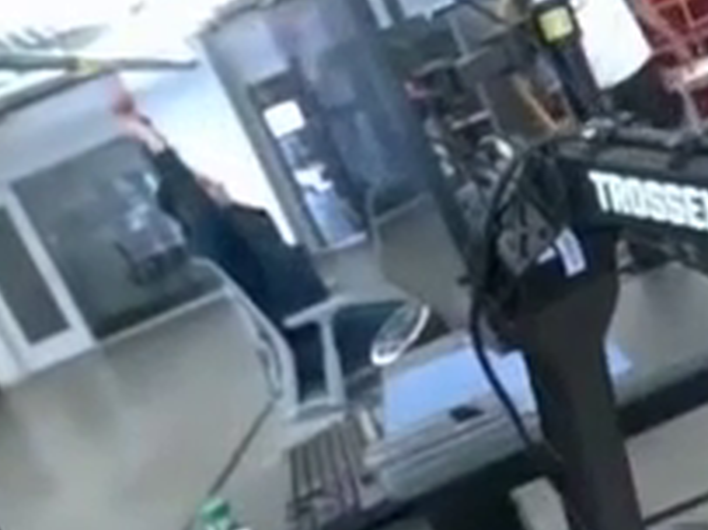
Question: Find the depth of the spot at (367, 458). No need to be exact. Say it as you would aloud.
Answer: One hundred forty-one centimetres.

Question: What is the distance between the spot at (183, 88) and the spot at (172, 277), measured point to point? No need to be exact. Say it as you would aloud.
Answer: Seventy-four centimetres.

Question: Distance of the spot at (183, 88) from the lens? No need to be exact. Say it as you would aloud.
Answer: Four hundred eleven centimetres.

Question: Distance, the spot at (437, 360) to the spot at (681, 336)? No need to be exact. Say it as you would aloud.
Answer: Fifty centimetres.

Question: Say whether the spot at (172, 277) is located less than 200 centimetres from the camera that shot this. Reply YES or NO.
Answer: NO.

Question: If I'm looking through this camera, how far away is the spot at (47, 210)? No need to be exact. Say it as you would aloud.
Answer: Four hundred fifty centimetres.

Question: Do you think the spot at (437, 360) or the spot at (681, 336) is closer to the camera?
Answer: The spot at (681, 336).

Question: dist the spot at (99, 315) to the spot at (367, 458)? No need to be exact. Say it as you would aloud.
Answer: Three hundred twenty-six centimetres.

